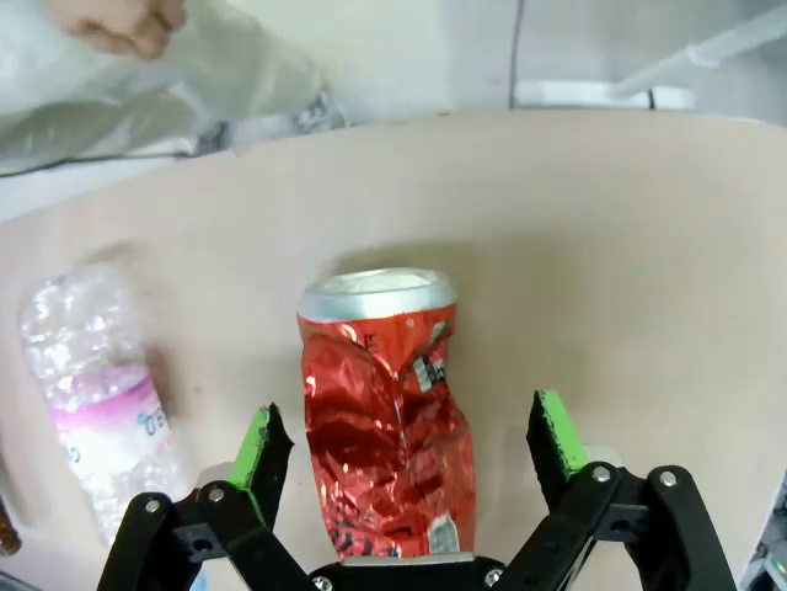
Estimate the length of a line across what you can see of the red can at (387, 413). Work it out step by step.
Physical size ≈ 5.0 cm
Endpoints: (305, 422), (458, 407)
Size in pixels = sqrt((458 - 305)^2 + (422 - 407)^2) = 154 px
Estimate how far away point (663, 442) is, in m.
0.168
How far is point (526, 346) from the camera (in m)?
0.165
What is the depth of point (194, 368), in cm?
17.9
